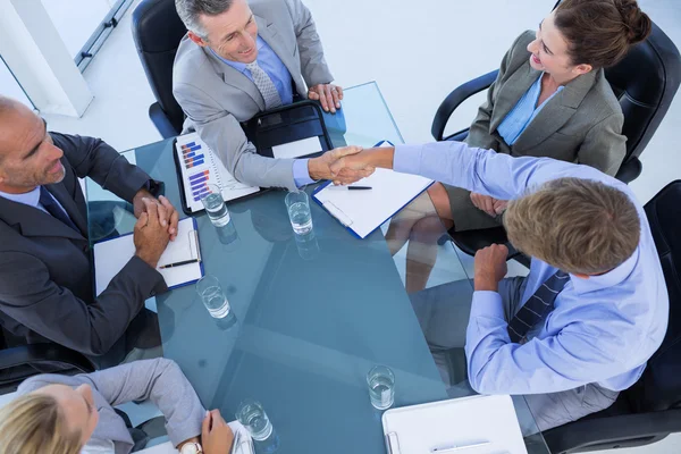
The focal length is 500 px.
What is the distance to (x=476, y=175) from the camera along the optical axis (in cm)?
162

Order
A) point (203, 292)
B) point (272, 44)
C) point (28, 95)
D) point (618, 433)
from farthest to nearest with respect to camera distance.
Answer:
point (28, 95) > point (272, 44) > point (203, 292) > point (618, 433)

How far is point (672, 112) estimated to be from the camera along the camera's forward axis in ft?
9.79

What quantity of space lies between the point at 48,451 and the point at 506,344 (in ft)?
3.54

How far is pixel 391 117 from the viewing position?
6.39 ft

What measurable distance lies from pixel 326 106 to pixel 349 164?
0.42 meters

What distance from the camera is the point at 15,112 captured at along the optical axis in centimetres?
146

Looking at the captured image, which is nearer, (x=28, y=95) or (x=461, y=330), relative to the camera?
(x=461, y=330)

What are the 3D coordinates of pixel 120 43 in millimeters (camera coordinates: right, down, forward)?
(-1715, -1431, 3912)

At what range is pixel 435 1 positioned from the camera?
12.9 ft

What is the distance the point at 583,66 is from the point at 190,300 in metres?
1.47

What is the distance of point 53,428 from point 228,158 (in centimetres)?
100

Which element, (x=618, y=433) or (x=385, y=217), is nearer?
(x=618, y=433)

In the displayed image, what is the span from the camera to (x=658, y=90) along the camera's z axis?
1.63 meters

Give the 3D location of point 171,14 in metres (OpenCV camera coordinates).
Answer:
(-0.67, -0.84, 1.99)

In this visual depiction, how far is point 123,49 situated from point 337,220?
308cm

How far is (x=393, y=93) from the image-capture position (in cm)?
334

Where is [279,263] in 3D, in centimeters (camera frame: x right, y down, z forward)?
(-20, 12, 161)

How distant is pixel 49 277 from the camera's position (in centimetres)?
148

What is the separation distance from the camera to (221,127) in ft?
5.82

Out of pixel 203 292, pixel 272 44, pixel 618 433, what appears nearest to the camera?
pixel 618 433

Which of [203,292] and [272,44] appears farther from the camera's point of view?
[272,44]

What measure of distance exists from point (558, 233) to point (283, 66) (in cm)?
136
